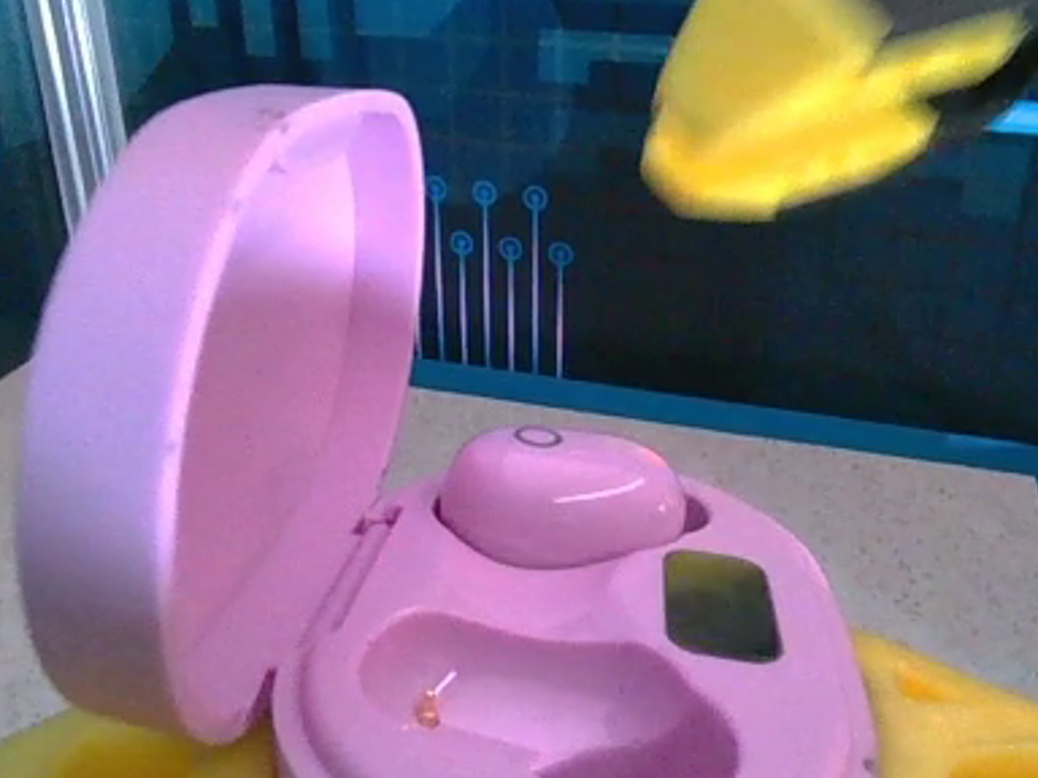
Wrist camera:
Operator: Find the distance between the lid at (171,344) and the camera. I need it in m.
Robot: 0.062 meters
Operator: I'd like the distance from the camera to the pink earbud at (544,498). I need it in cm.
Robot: 9.0 centimeters
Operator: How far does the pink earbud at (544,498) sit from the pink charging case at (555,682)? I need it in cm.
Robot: 1.6 centimeters
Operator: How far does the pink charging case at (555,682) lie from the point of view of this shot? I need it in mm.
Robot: 79 millimeters
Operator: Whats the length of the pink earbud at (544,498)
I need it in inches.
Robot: 0.8 inches
